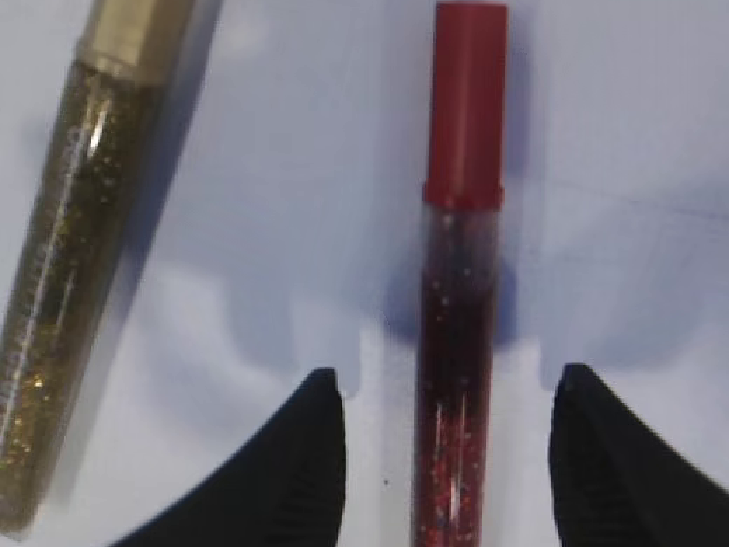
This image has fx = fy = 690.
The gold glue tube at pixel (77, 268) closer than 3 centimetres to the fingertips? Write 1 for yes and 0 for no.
0

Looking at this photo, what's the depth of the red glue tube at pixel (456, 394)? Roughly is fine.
12 centimetres.

